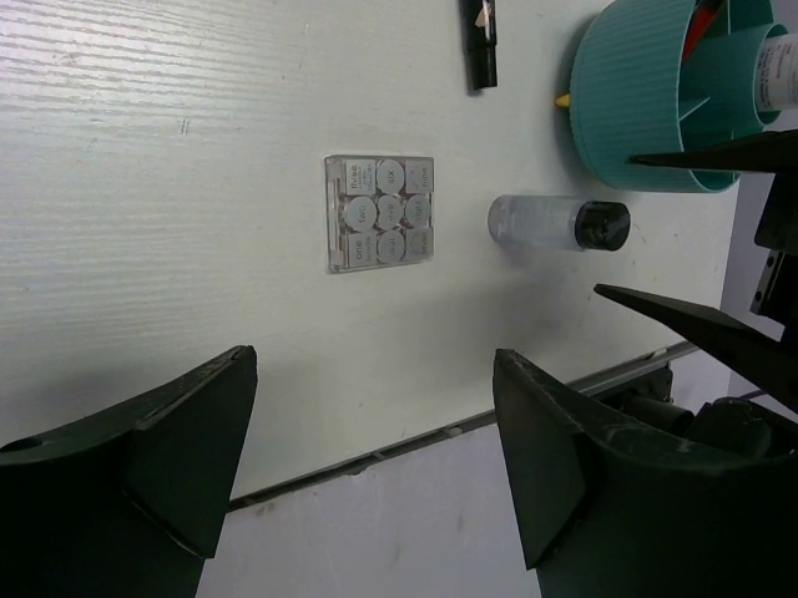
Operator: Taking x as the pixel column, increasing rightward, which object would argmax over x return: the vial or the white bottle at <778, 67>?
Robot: The white bottle
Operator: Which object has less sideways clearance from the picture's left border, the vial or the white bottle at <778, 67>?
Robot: The vial
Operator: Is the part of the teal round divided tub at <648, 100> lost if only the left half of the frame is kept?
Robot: Yes
